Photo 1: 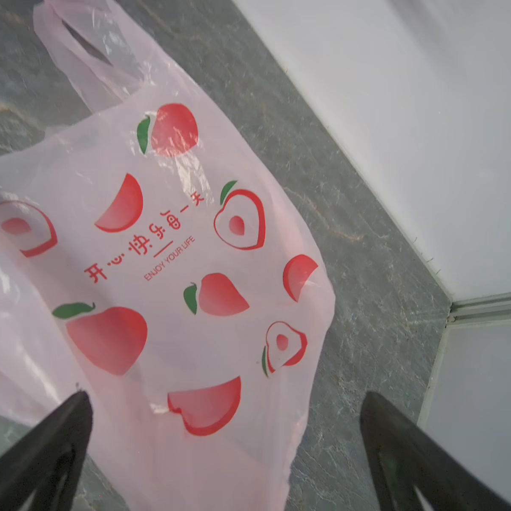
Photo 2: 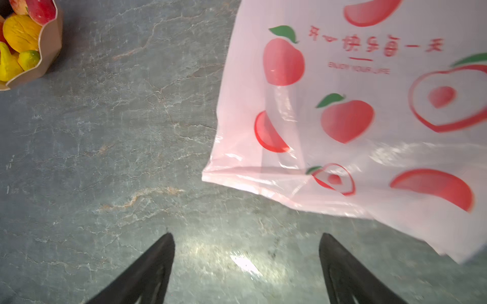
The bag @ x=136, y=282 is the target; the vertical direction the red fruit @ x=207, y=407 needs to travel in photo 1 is up.
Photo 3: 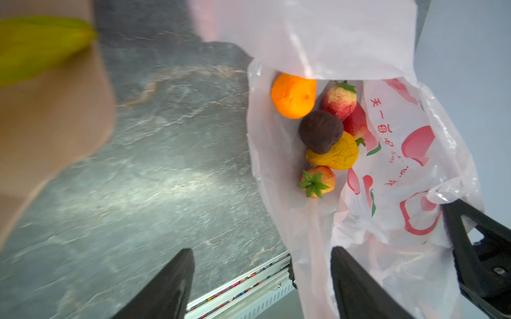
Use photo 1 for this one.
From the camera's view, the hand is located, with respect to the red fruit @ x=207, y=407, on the right.
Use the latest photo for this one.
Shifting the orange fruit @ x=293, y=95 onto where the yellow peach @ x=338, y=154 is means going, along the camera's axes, 86 mm right, 66 mm down and 74 mm forward.
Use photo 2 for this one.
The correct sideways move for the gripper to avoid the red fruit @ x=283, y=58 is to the left.
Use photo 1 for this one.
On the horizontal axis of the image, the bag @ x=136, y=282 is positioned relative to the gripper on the left.
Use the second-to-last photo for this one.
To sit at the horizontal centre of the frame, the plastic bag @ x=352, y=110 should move left.
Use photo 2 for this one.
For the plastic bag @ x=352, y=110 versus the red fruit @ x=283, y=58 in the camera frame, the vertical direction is down.
